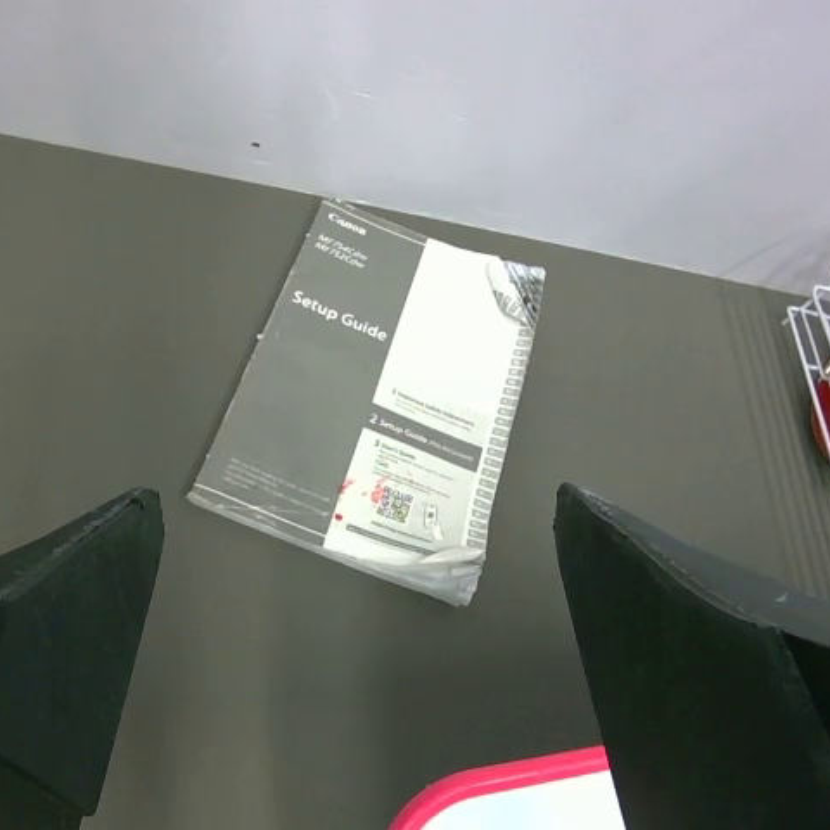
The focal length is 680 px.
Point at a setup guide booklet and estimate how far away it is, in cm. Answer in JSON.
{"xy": [360, 448], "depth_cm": 43.8}
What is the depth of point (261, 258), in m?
0.48
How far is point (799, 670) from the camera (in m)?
0.07
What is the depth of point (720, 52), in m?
0.41
